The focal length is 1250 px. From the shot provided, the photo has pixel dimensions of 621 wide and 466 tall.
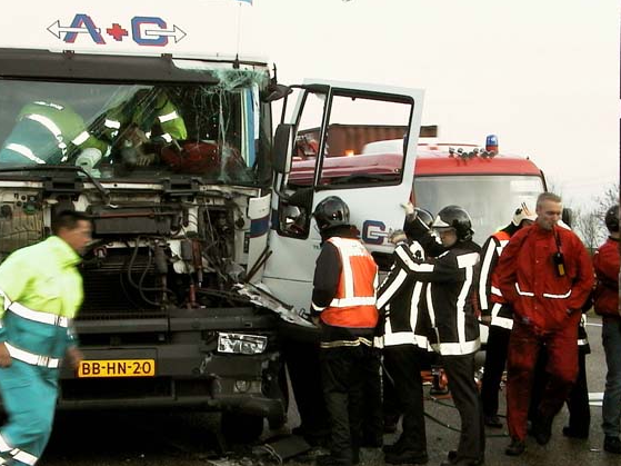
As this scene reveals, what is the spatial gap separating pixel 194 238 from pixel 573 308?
2760 mm

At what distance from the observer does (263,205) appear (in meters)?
9.18

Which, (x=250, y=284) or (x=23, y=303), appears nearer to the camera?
(x=23, y=303)

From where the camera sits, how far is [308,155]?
1026 centimetres

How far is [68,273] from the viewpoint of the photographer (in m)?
7.02

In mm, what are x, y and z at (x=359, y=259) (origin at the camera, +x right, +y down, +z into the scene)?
(339, 185, 8722)

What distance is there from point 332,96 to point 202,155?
3.54 ft

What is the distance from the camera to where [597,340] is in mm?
18267

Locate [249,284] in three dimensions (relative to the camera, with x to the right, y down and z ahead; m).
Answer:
(-0.44, 0.37, 8.99)

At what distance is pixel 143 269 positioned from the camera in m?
8.58

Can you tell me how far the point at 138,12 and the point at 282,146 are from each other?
4.62ft

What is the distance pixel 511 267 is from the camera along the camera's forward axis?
9337 millimetres

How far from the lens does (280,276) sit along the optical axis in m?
9.54

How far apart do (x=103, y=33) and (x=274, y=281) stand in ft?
7.35

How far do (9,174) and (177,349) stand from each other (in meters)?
1.64

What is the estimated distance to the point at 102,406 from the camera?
8.33 m

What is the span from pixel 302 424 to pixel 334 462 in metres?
1.01

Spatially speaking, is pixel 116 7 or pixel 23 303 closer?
pixel 23 303

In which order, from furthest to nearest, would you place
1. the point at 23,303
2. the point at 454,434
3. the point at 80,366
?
the point at 454,434
the point at 80,366
the point at 23,303

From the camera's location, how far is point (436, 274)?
8616 millimetres

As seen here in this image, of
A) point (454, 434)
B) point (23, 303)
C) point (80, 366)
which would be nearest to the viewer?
point (23, 303)

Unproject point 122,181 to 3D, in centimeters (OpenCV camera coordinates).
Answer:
(-129, -35, 861)
